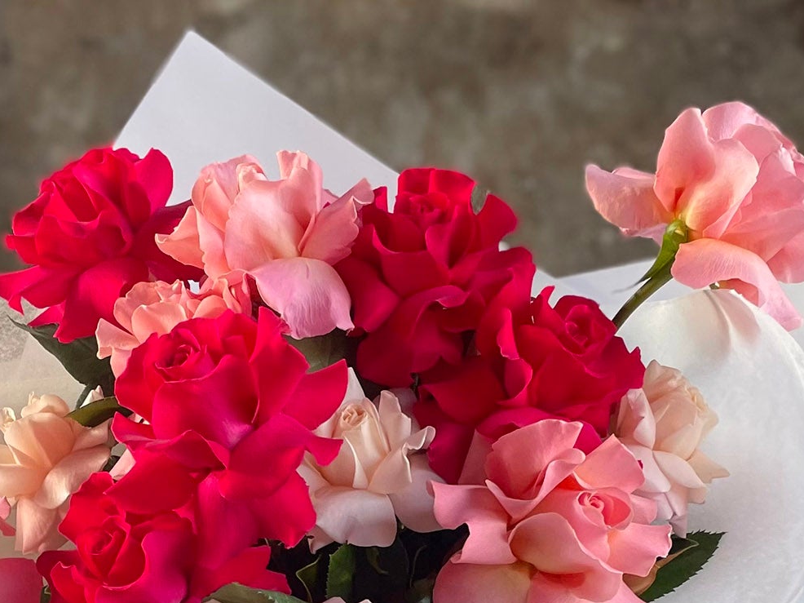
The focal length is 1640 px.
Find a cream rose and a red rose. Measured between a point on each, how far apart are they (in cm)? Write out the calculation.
Cream rose: pixel (370, 472), depth ≈ 74.5 cm
Red rose: pixel (137, 596), depth ≈ 70.2 cm
Gap across the image ≈ 11.4 cm
Depth gap = 74.5 − 70.2 = 4.3 cm
Straight-line distance = √(gap across the image² + depth gap²) = √(11.4² + 4.3²) = 12.2 cm
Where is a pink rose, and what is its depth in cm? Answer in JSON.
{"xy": [545, 550], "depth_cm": 72.1}
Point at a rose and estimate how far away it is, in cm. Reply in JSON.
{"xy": [727, 204], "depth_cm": 81.3}
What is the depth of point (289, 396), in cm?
71.5
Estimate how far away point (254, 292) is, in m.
0.78
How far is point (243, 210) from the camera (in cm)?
77.5
